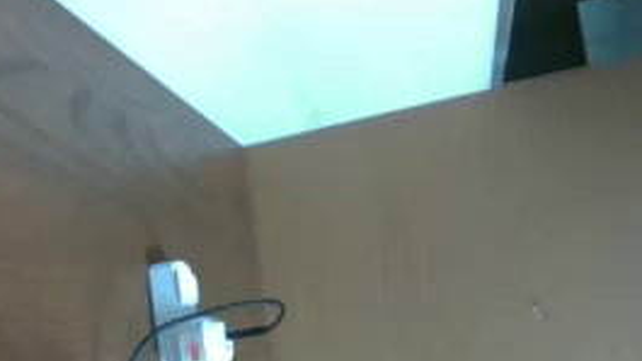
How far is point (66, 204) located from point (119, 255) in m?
0.096

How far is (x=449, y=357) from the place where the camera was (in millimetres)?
1062

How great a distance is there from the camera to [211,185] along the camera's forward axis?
0.985 m

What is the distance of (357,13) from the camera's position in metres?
0.790

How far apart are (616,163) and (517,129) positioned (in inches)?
5.06

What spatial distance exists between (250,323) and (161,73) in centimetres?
36.9

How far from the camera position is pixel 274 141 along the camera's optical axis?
3.851 feet

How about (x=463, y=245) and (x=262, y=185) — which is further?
(x=262, y=185)

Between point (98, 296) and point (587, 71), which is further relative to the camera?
point (587, 71)

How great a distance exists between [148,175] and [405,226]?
1.461 ft

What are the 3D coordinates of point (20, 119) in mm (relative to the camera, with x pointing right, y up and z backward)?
(-211, 43, -538)

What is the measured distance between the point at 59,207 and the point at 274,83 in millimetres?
420

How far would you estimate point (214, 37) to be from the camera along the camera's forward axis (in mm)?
781

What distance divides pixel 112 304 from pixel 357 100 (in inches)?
20.89

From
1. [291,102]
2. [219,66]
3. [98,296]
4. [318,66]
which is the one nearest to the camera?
[98,296]

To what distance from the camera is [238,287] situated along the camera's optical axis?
3.355 feet

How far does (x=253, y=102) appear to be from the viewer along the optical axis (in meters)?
0.999

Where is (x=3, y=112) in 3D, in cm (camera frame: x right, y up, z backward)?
(-21.5, 4.7, -51.6)

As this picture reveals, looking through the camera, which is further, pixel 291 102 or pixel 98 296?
pixel 291 102

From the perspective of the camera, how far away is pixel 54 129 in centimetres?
58.6

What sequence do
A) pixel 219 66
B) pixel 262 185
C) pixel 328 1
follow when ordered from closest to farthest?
pixel 328 1, pixel 219 66, pixel 262 185

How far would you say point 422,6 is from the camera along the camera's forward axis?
80.2cm

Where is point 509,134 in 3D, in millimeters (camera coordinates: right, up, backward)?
(244, 57, -1100)
